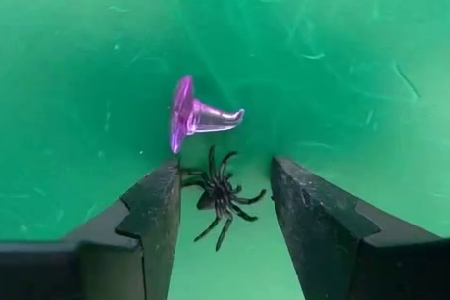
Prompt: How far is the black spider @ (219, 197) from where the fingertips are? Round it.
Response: approximately 1 centimeter

